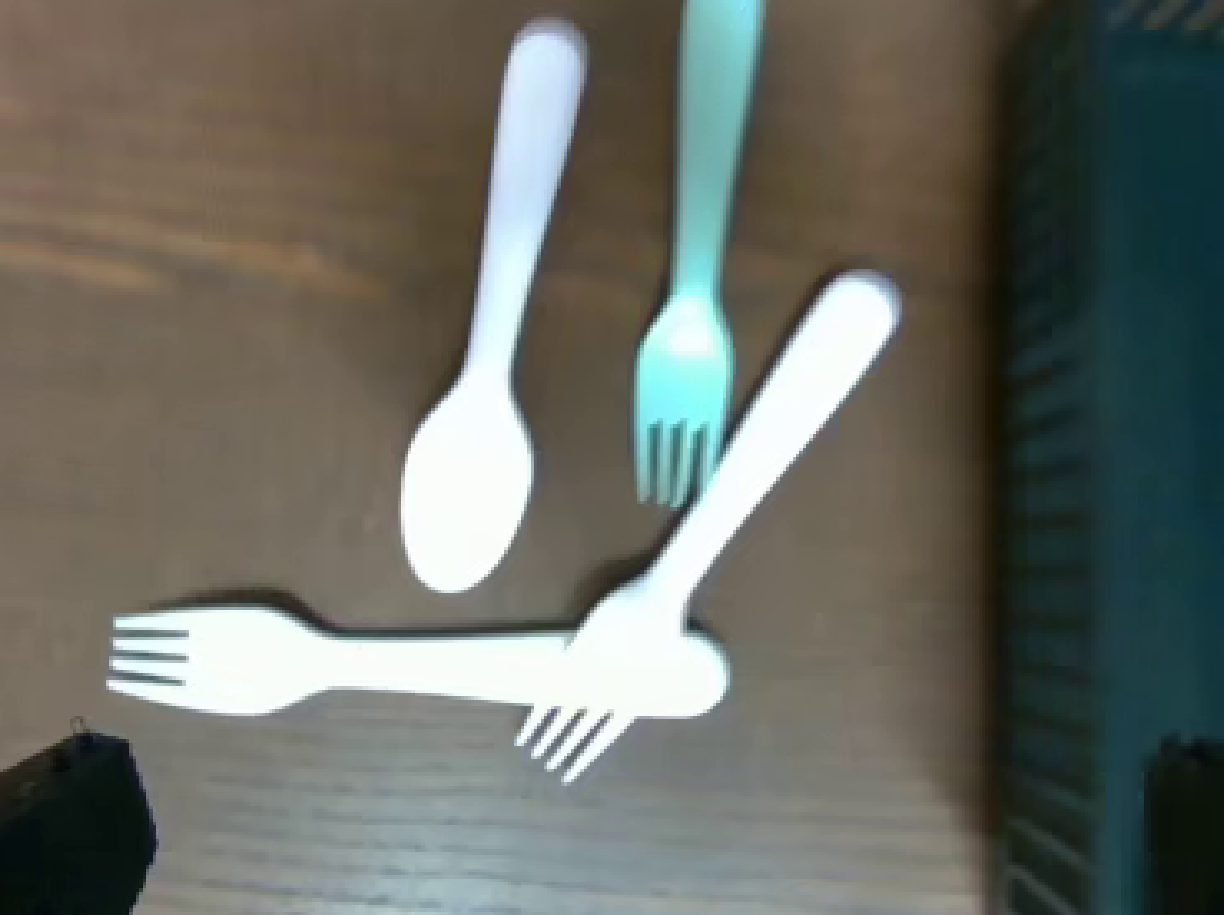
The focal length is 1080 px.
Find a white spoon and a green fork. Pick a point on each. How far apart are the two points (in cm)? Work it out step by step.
White spoon: at (469, 459), depth: about 28.5 cm
Green fork: at (681, 366), depth: about 29.6 cm
Difference in the image plane: about 6.2 cm
Depth difference = 29.6 - 28.5 = 1.1 cm
Straight-line distance = sqrt(difference in the image plane^2 + depth difference^2) = sqrt(6.2^2 + 1.1^2) = 6.3 cm
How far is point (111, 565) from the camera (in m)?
0.28
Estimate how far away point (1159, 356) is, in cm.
31.0
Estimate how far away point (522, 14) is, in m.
0.31
